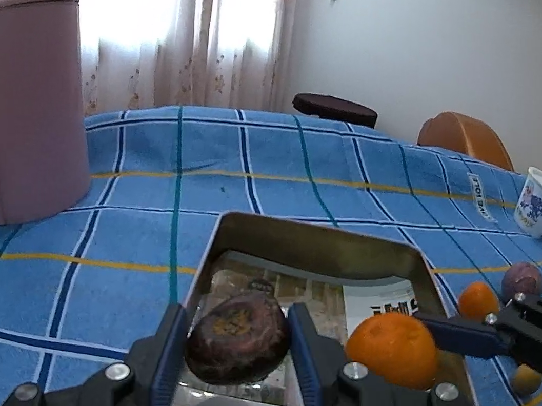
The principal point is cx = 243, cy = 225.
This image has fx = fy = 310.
Operator: xyz of the pink kettle relative to the camera, in centimetres, axes x right, y up, z backward.
Robot: (-19.0, 11.0, -19.6)
